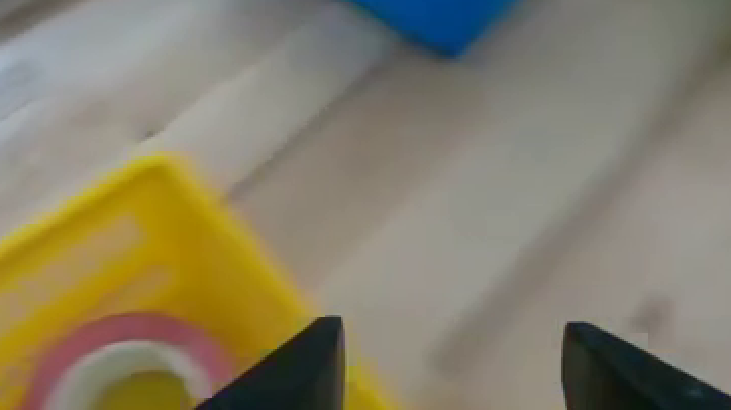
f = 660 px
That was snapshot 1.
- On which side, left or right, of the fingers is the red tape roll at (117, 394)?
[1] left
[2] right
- 1
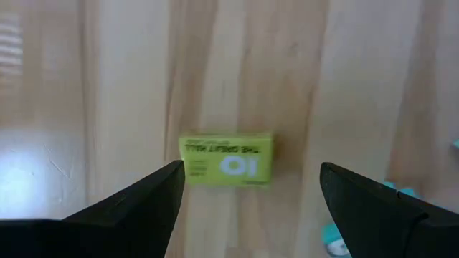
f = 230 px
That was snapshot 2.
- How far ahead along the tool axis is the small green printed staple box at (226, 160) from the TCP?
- 0.6 inches
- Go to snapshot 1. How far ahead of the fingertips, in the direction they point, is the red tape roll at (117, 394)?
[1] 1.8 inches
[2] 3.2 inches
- 2
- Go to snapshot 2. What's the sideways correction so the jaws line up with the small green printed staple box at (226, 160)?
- Left 0.5 inches
